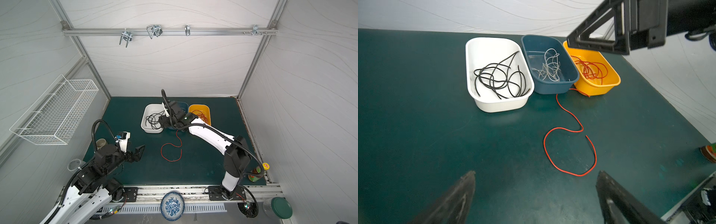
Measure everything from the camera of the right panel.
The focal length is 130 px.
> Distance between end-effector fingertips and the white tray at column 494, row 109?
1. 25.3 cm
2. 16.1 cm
1.
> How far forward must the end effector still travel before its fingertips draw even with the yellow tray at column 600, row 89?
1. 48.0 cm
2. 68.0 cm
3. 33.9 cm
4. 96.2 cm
3.
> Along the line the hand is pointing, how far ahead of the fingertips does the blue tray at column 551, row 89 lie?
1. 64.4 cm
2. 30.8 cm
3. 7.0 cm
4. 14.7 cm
2.
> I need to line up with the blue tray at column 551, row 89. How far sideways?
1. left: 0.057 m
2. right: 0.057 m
2.
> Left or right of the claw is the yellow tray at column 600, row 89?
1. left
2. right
2.
